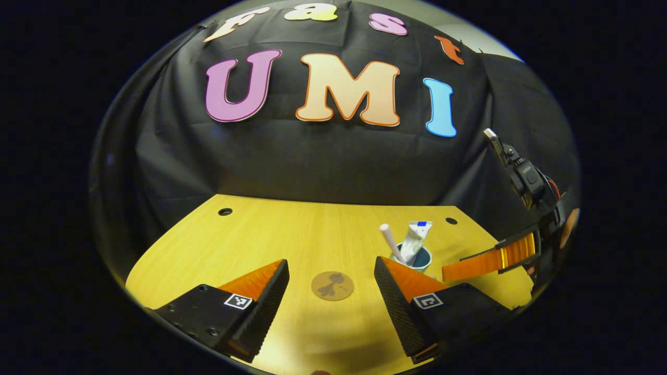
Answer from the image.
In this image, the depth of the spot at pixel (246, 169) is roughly 54 cm.
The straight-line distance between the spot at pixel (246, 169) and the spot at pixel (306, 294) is 49 cm.
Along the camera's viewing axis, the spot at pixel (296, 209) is 57 cm out.
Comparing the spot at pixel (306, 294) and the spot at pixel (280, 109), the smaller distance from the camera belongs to the spot at pixel (306, 294).
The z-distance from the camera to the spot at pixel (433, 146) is 54 cm.
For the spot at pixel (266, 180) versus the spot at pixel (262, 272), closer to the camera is the spot at pixel (262, 272).
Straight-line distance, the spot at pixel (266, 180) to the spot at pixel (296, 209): 16 cm.
